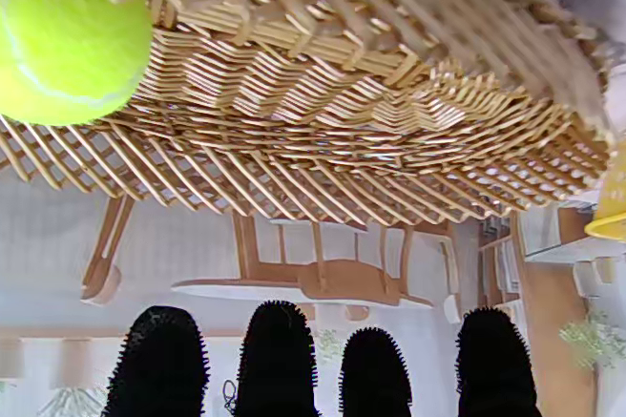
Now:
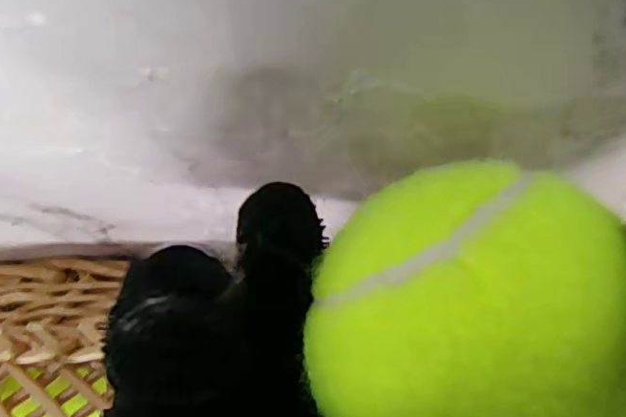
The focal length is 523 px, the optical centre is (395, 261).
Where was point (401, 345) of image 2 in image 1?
out of view
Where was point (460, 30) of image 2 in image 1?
out of view
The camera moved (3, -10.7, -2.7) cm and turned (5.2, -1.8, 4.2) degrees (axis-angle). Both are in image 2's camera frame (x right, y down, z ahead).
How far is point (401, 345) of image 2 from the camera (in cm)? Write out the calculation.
Match in image 1: out of view, so can't triangulate
Estimated depth ≈ 8.0 cm
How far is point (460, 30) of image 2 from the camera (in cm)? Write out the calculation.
Match in image 1: out of view, so can't triangulate
Estimated depth ≈ 7.4 cm
